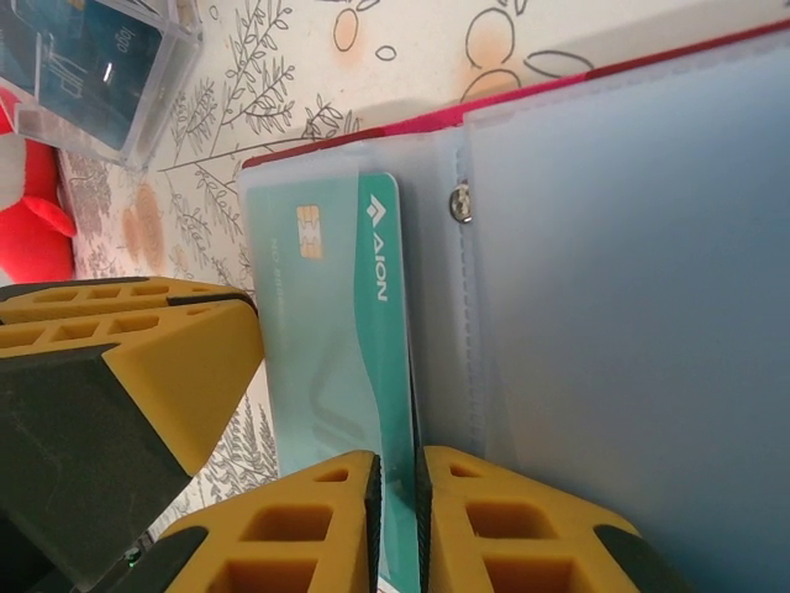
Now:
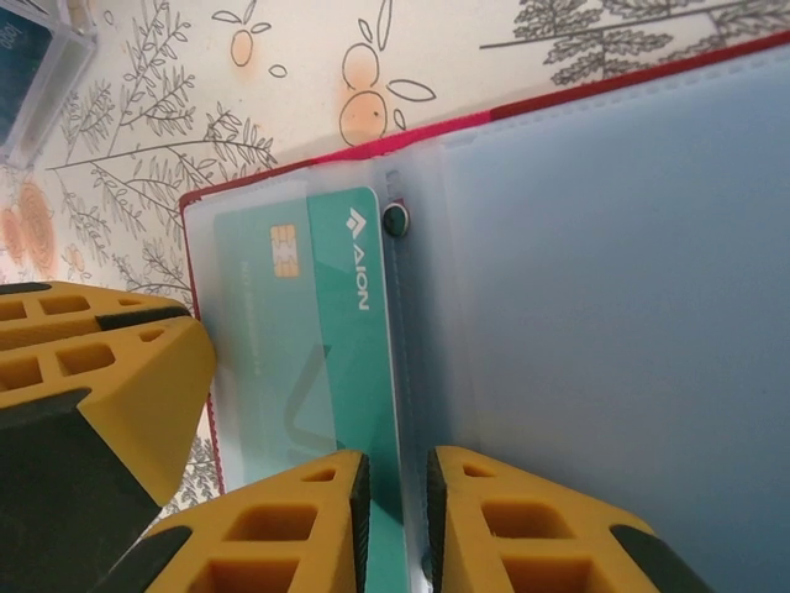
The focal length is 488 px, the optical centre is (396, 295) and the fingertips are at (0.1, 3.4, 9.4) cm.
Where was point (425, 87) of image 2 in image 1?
[579, 58]
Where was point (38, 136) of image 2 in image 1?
[152, 138]
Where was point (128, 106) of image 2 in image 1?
[229, 104]
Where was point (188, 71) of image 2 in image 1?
[288, 61]
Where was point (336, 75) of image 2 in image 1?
[457, 53]
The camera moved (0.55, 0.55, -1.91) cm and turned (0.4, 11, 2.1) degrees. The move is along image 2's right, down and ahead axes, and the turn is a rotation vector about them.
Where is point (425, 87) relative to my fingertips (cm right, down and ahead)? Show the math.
Match in image 1: (579, 58)
Lens distortion: small
With the camera's turn undone = (579, 58) rotated by (-0.4, -11, -2.1) degrees = (470, 69)
Parallax in x = 470 - 425 = 45 px
Pixels from centre = 470 - 396 = 74 px
Depth = (focal length * move right - pixels from centre * move ahead) / parallax = (488 * 0.55 - 74 * (-1.91)) / 45 = (268.4 - (-141.34)) / 45 = 409.74 / 45 = 9.1 cm
Right of the camera = (x - centre x) * depth / focal length = (425 - 396) * 9.1 / 488 = 0.5 cm
Down from the camera = (y - centre y) * depth / focal length = (87 - 295) * 9.1 / 488 = -3.9 cm
Offset = (right, down, depth) - fingertips = (0.5, -3.9, 9.1) - (0.1, 3.4, 9.4) = (0.4, -7.3, -0.3) cm
Is that point where the fingertips would close? no
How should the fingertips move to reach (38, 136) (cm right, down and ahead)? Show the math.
Match in image 1: (152, 138)
Lens distortion: small
With the camera's turn undone = (152, 138) rotated by (-0.4, -11, -2.1) degrees = (15, 134)
Parallax in x = 15 - 38 = -23 px
Pixels from centre = 15 - 396 = -381 px
Depth = (focal length * move right - pixels from centre * move ahead) / parallax = (488 * 0.55 - (-381) * (-1.91)) / (-23) = (268.4 - 727.71) / (-23) = -459.31 / (-23) = 20.0 cm
Right of the camera ~ -14.8 cm
Down from the camera ~ -6.6 cm
Offset = (right, down, depth) - fingertips = (-14.8, -6.6, 20.0) - (0.1, 3.4, 9.4) = (-14.9, -10.0, 10.6) cm
Is that point where the fingertips would close? no
